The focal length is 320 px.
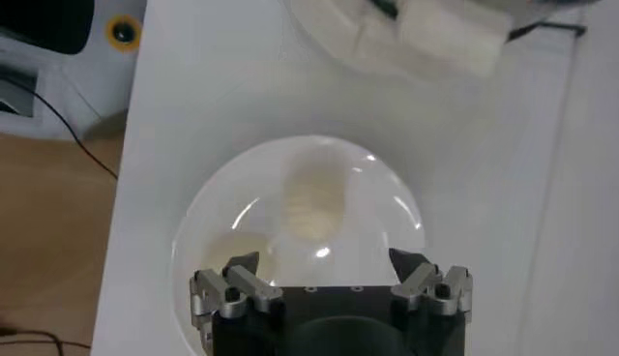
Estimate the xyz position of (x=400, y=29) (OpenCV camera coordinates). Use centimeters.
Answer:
(5.8, -10.0, 20.5)

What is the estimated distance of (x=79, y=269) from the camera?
3.348ft

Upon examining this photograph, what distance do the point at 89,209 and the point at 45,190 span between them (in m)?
0.134

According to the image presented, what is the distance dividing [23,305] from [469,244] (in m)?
1.284

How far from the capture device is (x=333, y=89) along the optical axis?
397 millimetres

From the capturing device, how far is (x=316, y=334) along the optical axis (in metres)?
0.130

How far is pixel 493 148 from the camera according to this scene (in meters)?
0.461

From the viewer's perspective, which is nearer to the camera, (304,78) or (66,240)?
(304,78)

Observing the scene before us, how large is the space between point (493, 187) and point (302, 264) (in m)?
0.303

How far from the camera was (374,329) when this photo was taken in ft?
0.436

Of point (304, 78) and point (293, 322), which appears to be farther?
point (304, 78)

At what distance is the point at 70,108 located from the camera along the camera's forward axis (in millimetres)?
764

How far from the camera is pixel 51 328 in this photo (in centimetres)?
101.0

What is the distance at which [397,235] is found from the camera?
414mm

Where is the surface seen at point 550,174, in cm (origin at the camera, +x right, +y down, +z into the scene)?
(37.1, -1.5, 48.9)

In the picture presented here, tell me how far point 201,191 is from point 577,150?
564 millimetres

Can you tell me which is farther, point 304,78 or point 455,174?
point 455,174

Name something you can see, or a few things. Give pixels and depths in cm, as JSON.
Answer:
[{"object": "pale bun", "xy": [311, 200], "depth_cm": 39.0}]
